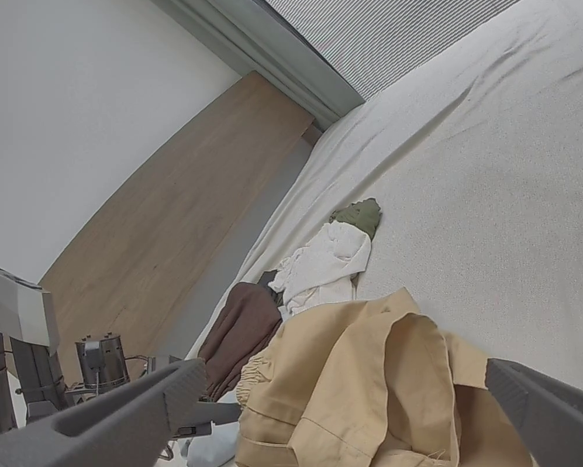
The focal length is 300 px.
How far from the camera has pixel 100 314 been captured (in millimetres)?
824

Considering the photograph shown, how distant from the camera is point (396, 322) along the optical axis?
0.206 meters

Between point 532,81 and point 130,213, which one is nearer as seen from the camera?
point 532,81

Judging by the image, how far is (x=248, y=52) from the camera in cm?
124.8

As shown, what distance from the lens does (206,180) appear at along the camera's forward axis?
110.0 centimetres

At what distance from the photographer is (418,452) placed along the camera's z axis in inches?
7.18

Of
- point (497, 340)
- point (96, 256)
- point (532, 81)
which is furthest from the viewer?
point (96, 256)

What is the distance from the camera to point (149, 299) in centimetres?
90.1

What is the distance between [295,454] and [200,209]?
0.952 meters

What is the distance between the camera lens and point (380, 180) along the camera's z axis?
601 millimetres

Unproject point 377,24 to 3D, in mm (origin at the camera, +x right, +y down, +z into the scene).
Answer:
(330, -864, 1048)

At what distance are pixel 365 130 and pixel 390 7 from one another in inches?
22.92

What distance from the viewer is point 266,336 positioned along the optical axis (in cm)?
51.3

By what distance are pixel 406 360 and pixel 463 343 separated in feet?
0.144

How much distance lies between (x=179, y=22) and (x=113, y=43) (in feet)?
1.185

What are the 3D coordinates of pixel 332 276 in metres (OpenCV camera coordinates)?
(0.061, 0.065, 0.455)

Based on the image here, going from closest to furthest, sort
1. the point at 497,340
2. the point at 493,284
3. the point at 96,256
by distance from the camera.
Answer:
the point at 497,340, the point at 493,284, the point at 96,256

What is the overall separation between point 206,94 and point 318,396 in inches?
53.55

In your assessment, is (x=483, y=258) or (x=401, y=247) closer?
(x=483, y=258)

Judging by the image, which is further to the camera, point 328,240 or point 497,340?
point 328,240

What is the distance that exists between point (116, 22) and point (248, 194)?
1023mm

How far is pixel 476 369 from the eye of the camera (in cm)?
16.5

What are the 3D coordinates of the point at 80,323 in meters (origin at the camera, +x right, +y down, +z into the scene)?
(-0.614, 0.261, 0.790)
